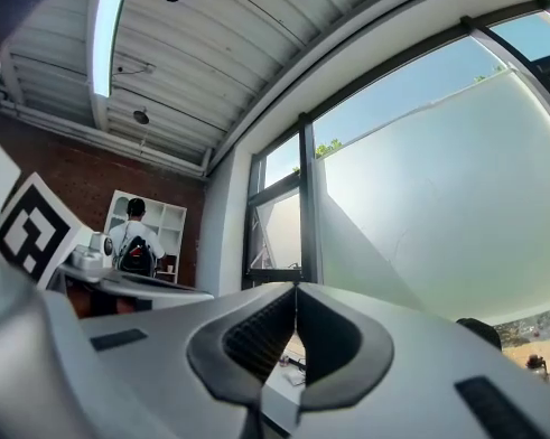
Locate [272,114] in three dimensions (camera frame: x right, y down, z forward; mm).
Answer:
(-45, -1030, 1499)

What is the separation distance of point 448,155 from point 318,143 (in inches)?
39.88

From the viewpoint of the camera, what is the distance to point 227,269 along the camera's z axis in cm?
169.2

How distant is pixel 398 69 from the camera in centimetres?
77.8

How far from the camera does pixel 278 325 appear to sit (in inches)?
3.54

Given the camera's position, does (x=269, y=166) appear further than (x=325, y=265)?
Yes

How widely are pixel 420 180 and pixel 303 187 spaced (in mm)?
803

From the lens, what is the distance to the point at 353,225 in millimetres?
985

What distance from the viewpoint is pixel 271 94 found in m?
1.367

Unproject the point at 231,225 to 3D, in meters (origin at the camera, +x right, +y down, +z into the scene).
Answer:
(-0.465, 0.068, 1.809)

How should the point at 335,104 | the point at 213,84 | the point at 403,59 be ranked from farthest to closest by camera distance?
the point at 213,84 → the point at 335,104 → the point at 403,59

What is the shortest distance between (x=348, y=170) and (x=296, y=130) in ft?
2.823

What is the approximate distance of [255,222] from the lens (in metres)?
1.922

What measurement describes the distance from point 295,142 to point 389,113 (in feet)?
3.250

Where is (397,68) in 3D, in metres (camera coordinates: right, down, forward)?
(0.881, -1.124, 0.777)

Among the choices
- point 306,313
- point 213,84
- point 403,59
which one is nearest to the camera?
point 306,313

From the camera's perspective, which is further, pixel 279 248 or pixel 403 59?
pixel 279 248

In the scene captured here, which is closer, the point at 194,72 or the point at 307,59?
the point at 307,59

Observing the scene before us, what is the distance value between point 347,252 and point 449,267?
57.0cm

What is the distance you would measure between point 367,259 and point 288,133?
4.856 ft

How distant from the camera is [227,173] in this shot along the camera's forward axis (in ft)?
6.642

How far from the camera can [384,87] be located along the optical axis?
87.9 cm

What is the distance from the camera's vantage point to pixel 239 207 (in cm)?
190.5
